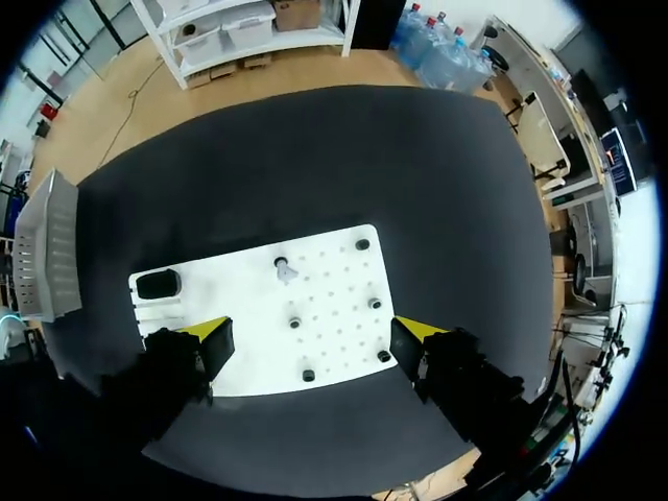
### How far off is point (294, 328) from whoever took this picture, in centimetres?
Around 19.5 centimetres

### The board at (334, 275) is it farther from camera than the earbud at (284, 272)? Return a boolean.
True

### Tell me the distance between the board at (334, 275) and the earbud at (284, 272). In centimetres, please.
Around 5.5 centimetres

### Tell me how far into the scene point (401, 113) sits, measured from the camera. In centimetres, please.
Around 25.0 centimetres

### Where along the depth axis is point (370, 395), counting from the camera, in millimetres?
Around 208 millimetres

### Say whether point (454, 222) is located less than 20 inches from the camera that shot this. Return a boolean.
True

